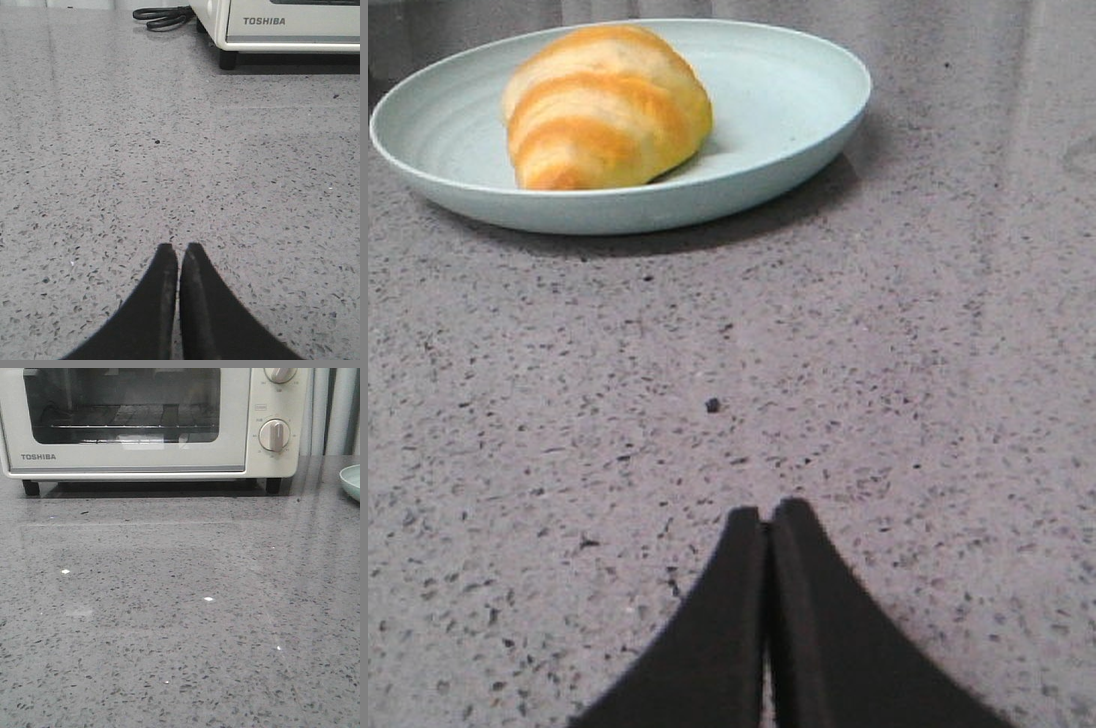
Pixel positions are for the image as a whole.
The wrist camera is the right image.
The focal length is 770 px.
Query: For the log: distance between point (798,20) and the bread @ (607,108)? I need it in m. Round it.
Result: 0.27 meters
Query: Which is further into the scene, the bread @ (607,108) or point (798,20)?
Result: point (798,20)
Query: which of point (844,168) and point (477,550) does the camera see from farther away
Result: point (844,168)
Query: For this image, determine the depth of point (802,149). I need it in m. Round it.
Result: 0.27 meters
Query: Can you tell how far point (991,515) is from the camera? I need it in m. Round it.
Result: 0.17 meters
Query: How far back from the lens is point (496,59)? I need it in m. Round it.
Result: 0.39 meters
